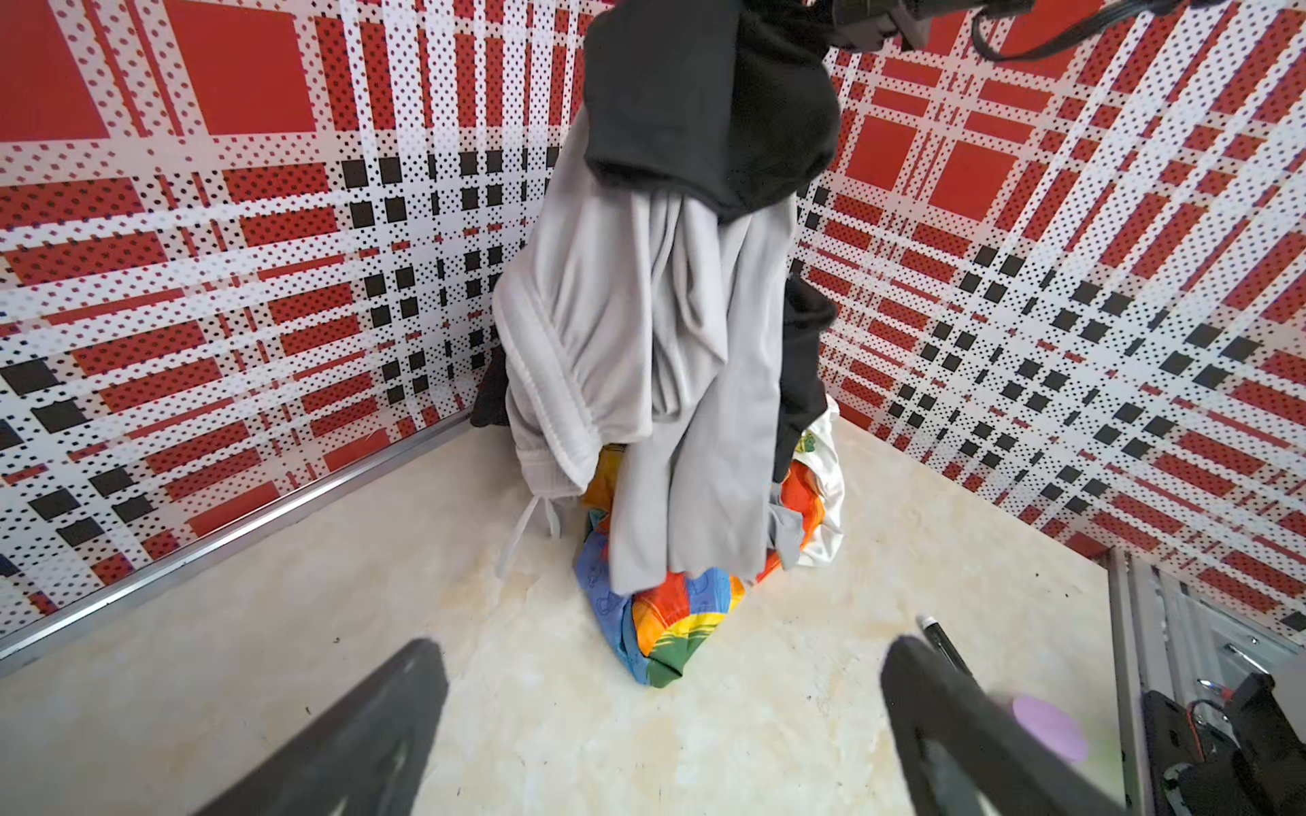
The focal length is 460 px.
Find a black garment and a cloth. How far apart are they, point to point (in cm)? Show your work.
Black garment: pixel (709, 92), depth: about 20.6 cm
Cloth: pixel (813, 454), depth: about 52.4 cm
Difference across the image: about 24.0 cm
Depth difference = 52.4 - 20.6 = 31.8 cm
Distance = sqrt(difference across the image^2 + depth difference^2) = sqrt(24.0^2 + 31.8^2) = 39.8 cm
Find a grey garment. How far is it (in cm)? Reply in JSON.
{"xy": [691, 511], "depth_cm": 30.8}
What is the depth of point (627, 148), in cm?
20.3
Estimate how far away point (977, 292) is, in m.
0.594
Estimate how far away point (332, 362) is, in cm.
46.4
